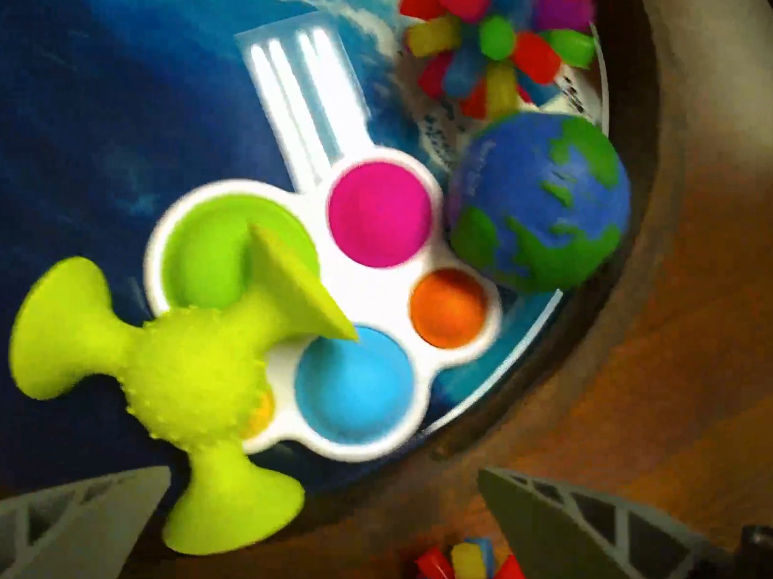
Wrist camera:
What would you say the width of the globe ball is? Give it in cm. Answer in a sentence.
For the globe ball, the width is 6 cm.
Distance, the lime-green suction-cup toy at (174, 363) to the globe ball at (539, 201)? Give it in cm. Answer in a sentence.
Measured in 3D, the distance from the lime-green suction-cup toy to the globe ball is 12 cm.
